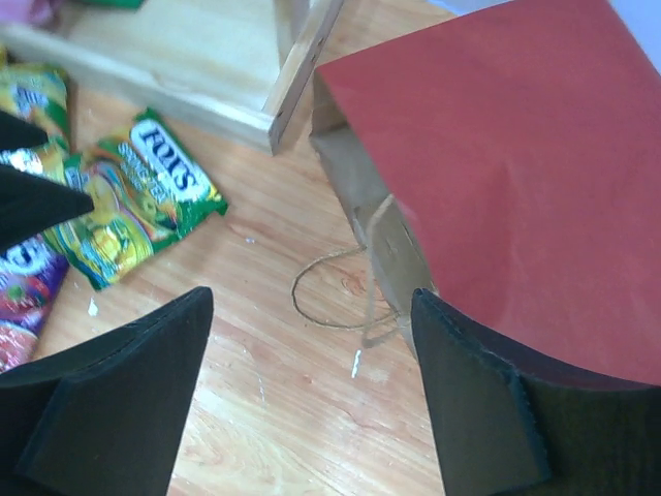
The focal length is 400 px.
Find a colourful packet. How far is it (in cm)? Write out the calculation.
Position in the image: (152, 193)
Opposite edges: (52, 245), (190, 157)
Size in pixels = sqrt((190 - 52)**2 + (245 - 157)**2) = 164 px
Actual size ~ 15.0 cm
Distance from the camera = focal length * actual size / size in pixels = 400 * 15.0 / 164 = 36.6 cm
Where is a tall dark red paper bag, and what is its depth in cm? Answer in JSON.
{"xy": [506, 121], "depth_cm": 29.3}
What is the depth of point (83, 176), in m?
0.379
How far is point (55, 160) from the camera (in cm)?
38.8
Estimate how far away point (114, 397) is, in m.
0.079
